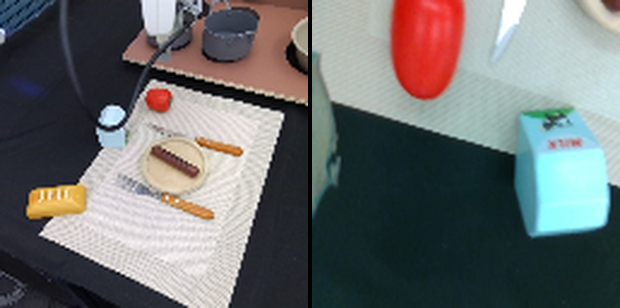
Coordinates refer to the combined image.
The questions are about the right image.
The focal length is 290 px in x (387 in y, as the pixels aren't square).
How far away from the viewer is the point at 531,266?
0.854 ft
